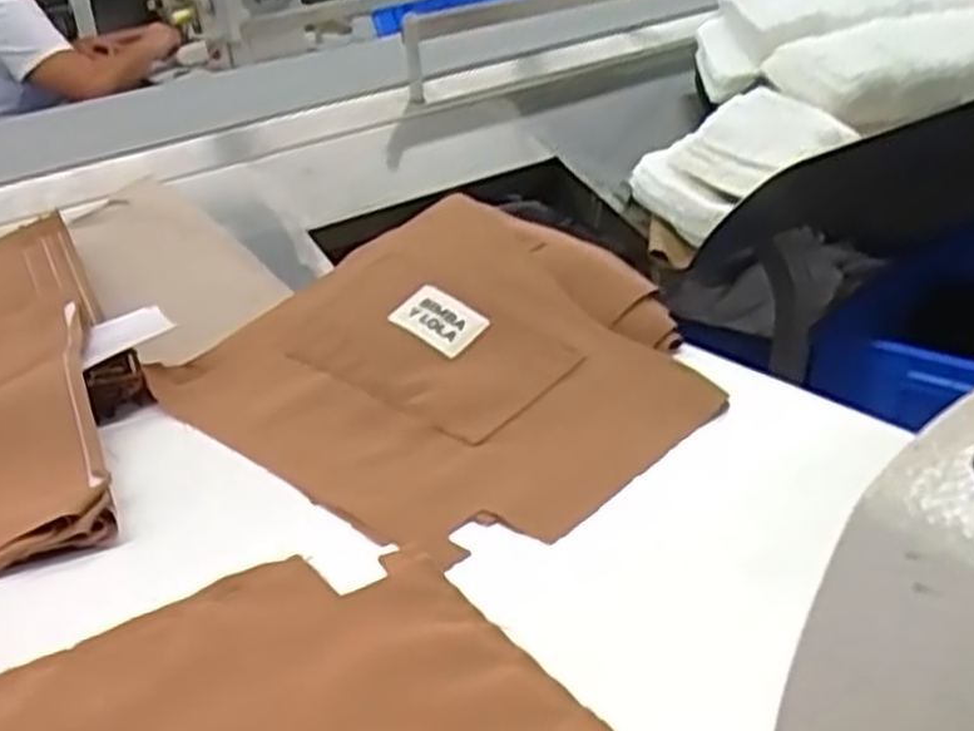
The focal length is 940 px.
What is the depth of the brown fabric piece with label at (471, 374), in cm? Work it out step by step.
Edge pixels: (148, 370), (724, 407)
True size ≈ 38.9 cm
Size in the image = √((724 − 148)² + (407 − 370)²) = 577 px
Depth = focal length × true size / size in the image = 940 × 38.9 / 577 = 63.4 cm
